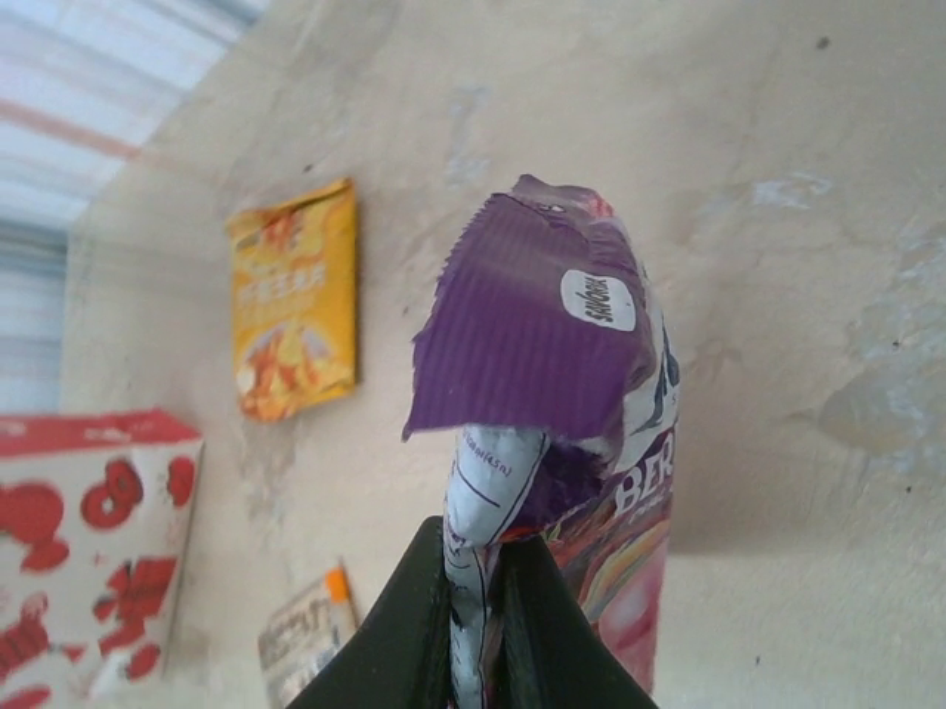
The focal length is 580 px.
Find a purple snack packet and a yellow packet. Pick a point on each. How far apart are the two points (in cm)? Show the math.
Purple snack packet: at (543, 355), depth: about 6.5 cm
Yellow packet: at (293, 250), depth: about 37.6 cm
Gap across the image: about 13.9 cm
Depth gap = 37.6 - 6.5 = 31.1 cm
Distance = sqrt(gap across the image^2 + depth gap^2) = sqrt(13.9^2 + 31.1^2) = 34.1 cm
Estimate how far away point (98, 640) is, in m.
0.41
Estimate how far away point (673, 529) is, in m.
0.21
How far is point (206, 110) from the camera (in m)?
0.53
